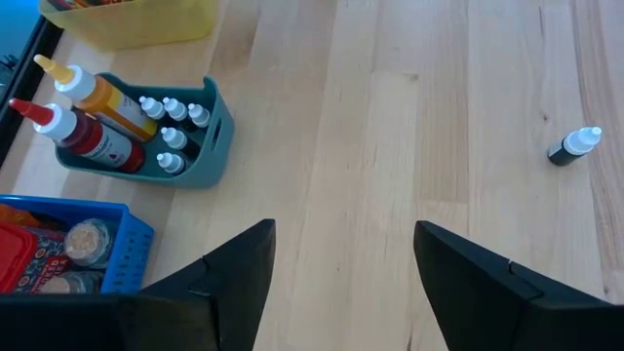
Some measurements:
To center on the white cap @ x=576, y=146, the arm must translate right.
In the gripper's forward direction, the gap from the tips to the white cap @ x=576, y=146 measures 0.136 m.
